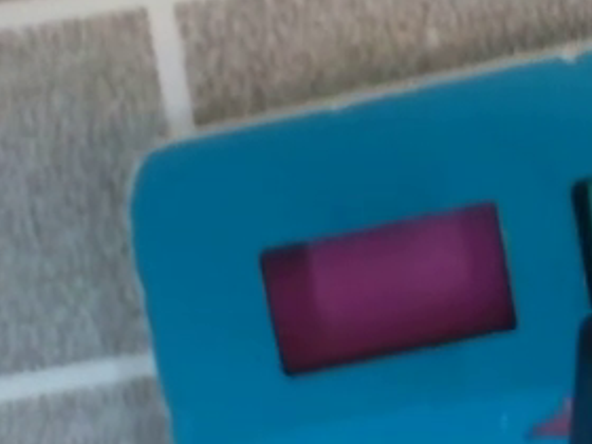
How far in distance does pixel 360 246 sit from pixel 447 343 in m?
0.014

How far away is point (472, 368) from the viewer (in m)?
0.136

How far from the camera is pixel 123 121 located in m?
0.137

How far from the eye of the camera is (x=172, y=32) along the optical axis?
135mm

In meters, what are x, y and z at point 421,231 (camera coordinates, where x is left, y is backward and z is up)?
(-0.013, -0.133, -0.001)

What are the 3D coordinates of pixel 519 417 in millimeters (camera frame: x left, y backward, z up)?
(-24, -137, -21)

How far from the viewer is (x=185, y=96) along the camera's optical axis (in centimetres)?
13.6

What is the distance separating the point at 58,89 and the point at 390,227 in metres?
0.038

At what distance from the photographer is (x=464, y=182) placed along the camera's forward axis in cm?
13.2

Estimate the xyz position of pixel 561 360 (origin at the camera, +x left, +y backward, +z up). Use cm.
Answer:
(-2.8, -13.6, -1.5)

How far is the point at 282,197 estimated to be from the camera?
0.433 feet

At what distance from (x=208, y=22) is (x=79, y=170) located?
2.1 cm

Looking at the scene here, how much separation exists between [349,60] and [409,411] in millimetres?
38

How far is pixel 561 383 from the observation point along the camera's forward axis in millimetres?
136

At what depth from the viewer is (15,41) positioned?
135 mm

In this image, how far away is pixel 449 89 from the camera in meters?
0.130
